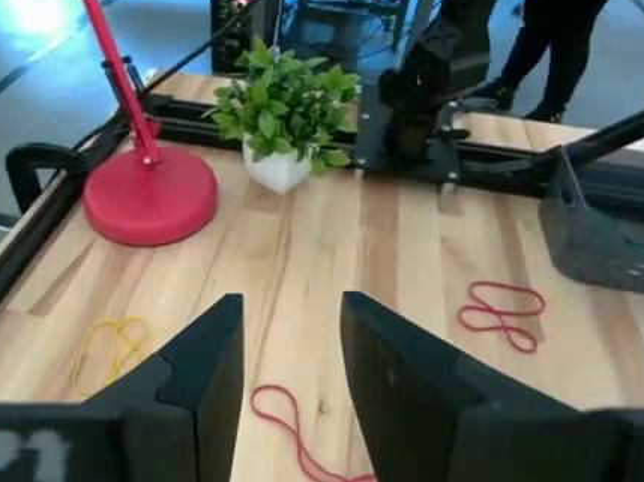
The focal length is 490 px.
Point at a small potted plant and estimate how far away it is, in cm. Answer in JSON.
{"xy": [281, 110], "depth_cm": 47.7}
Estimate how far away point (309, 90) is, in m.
0.491
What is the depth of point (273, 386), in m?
0.397
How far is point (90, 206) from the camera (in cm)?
51.6
